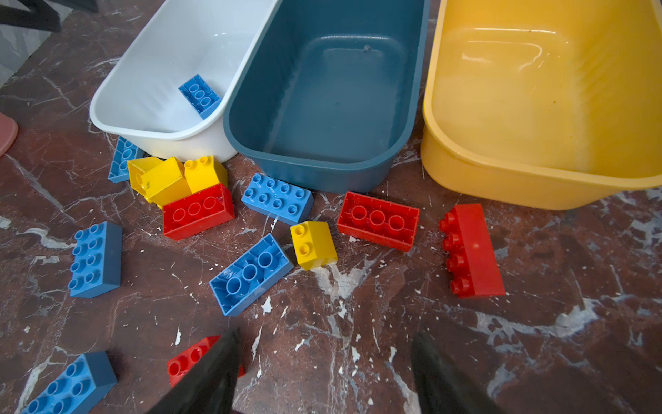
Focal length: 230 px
What's the sideways correction so the jaws line up with the white container at pixel [198, 38] in metres? Format: JSON Positive means left.
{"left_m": 0.188}
What's the sideways correction so the jaws line up with the yellow container at pixel [543, 101] in metres? Format: JSON Use signs: + is left.
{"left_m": -0.227}
What's the sideways correction so the jaws line up with the small red lego at pixel [477, 281] in metres? Format: JSON Positive means left.
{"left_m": -0.106}
Along the approach direction, how far is the small red lego at pixel [477, 281] past the fingertips in metres? Format: JSON
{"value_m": 0.062}
In this wrist-cam shot, should you move up or down to point straight at the white container at pixel [198, 38]? Format: JSON
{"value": "up"}
Forward distance along the tool axis, fingertips to the yellow container at pixel [543, 101] in metres? Format: JSON
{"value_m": 0.201}
gripper pushed 0.2 meters where it points... still short of the white container at pixel [198, 38]? Format: JSON
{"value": true}
